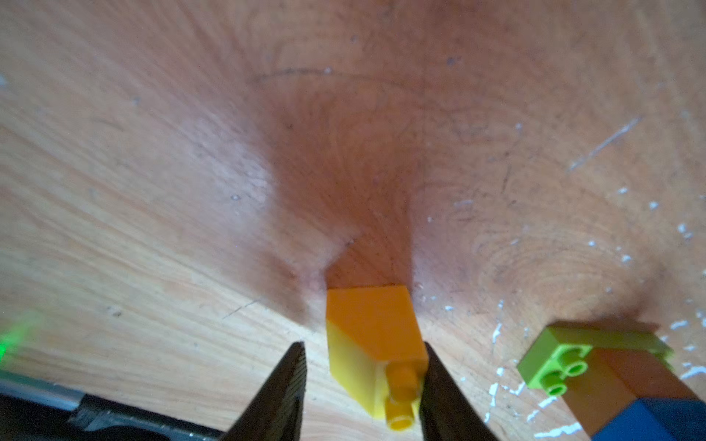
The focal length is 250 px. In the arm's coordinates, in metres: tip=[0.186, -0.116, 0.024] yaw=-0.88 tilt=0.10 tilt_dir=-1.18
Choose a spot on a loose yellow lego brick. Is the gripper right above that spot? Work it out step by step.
Loose yellow lego brick: at (372, 331)
Going straight down, the gripper lands at: (356, 353)
Offset right in the image ≈ 0.004 m
Offset up in the image ≈ 0.019 m
Image right, in the arm's axes = (cos(yaw), sin(yaw)) = (cos(-0.88), sin(-0.88)) = (0.637, -0.771)
Image up, in the arm's axes = (-sin(yaw), cos(yaw)) = (0.771, 0.637)
Move = offset right * image right + offset up * image up = 0.004 * (0.637, -0.771) + 0.019 * (0.771, 0.637) = (0.017, 0.009) m
Target = tip + move = (0.186, -0.116) + (0.017, 0.009) = (0.203, -0.107) m
Distance to move = sqrt(0.017^2 + 0.009^2) = 0.019 m
Lined up (within 0.02 m)? 0.019 < 0.02, so yes
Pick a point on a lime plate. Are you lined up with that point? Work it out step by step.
Lime plate: at (545, 357)
Going straight down, the gripper lands at: (356, 353)
Offset right in the image ≈ 0.088 m
Offset up in the image ≈ -0.022 m
Image right, in the arm's axes = (cos(yaw), sin(yaw)) = (cos(-0.88), sin(-0.88)) = (0.637, -0.771)
Image up, in the arm's axes = (-sin(yaw), cos(yaw)) = (0.771, 0.637)
Move = offset right * image right + offset up * image up = 0.088 * (0.637, -0.771) + (-0.022) * (0.771, 0.637) = (0.039, -0.082) m
Target = tip + move = (0.186, -0.116) + (0.039, -0.082) = (0.225, -0.198) m
Distance to move = sqrt(0.039^2 + (-0.082)^2) = 0.091 m
Lined up (within 0.02 m)? 0.091 >= 0.02, so no
